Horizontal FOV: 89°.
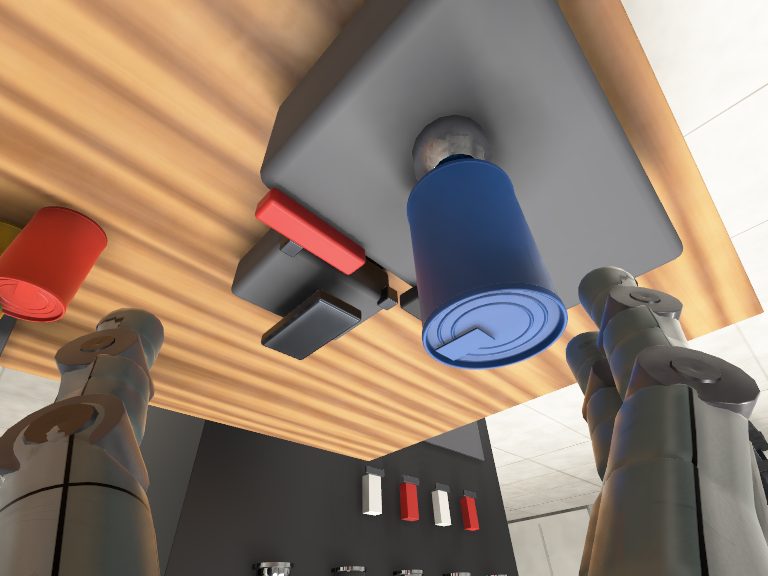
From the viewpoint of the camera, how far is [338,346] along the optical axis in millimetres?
570

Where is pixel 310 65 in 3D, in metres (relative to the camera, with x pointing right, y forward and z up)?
(-0.053, 0.283, 0.161)

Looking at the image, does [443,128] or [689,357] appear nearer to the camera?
[689,357]

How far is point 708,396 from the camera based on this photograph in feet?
0.205

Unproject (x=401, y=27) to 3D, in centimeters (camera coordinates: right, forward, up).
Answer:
(0.8, 18.3, 12.2)

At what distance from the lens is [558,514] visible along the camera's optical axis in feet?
17.011

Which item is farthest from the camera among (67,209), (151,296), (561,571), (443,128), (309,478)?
(561,571)

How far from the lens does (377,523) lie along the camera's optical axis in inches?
45.13

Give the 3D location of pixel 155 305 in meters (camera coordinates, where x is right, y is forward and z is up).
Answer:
(-0.282, 0.482, -0.022)

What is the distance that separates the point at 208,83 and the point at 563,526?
6.295 m

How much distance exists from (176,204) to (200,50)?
0.147 m

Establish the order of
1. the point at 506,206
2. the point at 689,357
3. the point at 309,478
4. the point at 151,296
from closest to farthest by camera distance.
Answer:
the point at 689,357, the point at 506,206, the point at 151,296, the point at 309,478

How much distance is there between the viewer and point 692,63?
1003 mm

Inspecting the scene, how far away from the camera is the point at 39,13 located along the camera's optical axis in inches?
9.97

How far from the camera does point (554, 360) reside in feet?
2.054

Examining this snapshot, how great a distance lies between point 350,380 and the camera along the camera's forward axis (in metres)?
0.650

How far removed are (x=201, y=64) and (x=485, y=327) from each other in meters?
0.272

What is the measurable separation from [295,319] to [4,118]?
27.3 centimetres

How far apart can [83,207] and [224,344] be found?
0.249 meters

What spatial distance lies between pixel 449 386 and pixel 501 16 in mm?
586

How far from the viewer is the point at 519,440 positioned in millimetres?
3105

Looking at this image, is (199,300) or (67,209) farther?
(199,300)

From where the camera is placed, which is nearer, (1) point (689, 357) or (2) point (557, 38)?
(1) point (689, 357)
